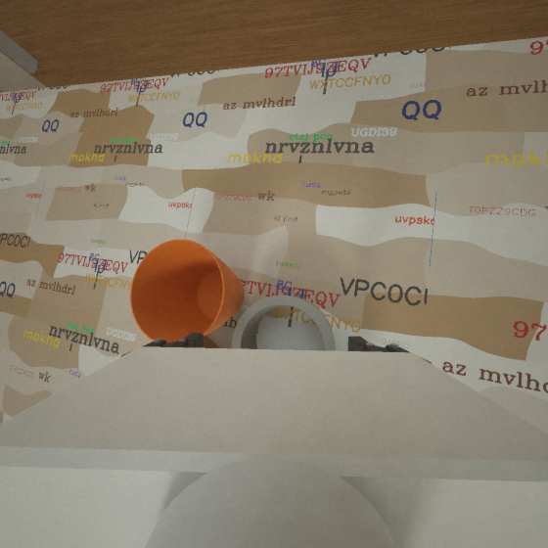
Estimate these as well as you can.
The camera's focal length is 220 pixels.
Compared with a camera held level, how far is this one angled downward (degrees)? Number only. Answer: 75
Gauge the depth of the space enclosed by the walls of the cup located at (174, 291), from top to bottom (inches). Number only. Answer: 3.1
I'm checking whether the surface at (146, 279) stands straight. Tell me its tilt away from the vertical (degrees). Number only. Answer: 8
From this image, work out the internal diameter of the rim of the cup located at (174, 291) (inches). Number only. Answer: 3.4
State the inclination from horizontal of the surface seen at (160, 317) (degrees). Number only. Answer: 81
